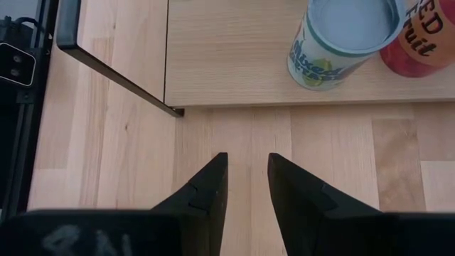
Q: Which would a vertical shutter slit moving right-to-left across the frame expose last, the can at pixel 348,28 or the black bar at pixel 79,55?
A: the black bar
Q: Seen from the camera, does reaching the can at pixel 348,28 from its left put the hand between the black bar at pixel 79,55 and the can at pixel 348,28?
A: yes
